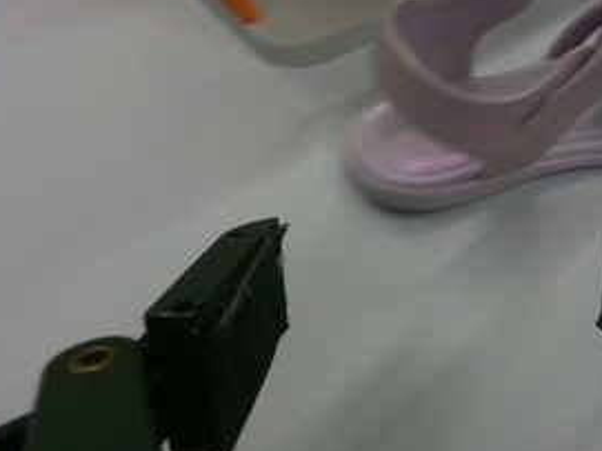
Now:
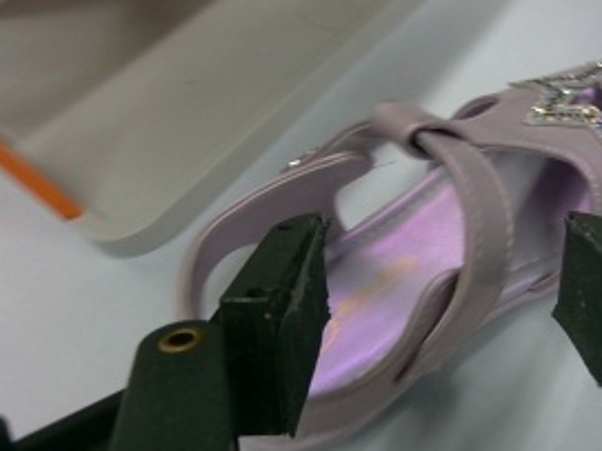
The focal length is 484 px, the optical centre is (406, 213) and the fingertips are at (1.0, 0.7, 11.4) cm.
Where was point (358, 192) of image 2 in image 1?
[494, 56]
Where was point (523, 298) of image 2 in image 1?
out of view
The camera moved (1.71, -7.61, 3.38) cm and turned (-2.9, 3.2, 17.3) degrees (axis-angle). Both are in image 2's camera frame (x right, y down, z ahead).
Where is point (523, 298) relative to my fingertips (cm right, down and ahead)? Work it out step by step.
In image 1: out of view, so can't triangulate
Estimated depth ≈ 15.1 cm
Right of the camera = (x - centre x) · depth / focal length = (523 - 406) · 15.1 / 484 = 3.7 cm
Down from the camera = (y - centre y) · depth / focal length = (298 - 213) · 15.1 / 484 = 2.7 cm
From the fingertips = (right, down, depth) - fingertips = (3.7, 2.7, 15.1) - (1.0, 0.7, 11.4) = (2.7, 2.0, 3.7) cm
Is that point where the fingertips would close? no
